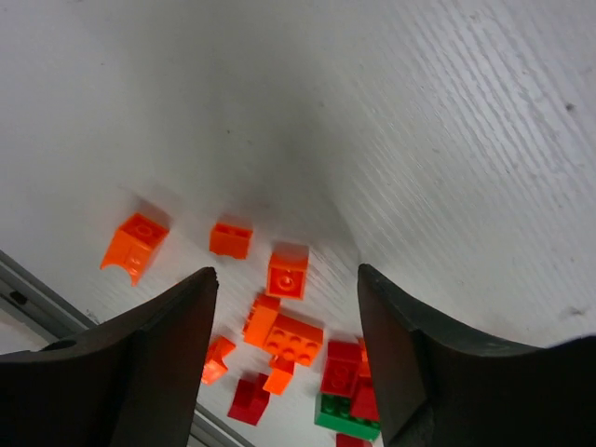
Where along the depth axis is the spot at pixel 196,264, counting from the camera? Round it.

16 cm

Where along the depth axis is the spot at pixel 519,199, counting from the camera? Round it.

14 cm

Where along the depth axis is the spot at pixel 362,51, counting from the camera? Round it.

12 cm

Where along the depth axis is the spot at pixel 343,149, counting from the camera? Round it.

13 cm

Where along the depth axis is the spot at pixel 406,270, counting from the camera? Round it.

15 cm

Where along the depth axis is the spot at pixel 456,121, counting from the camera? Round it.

13 cm

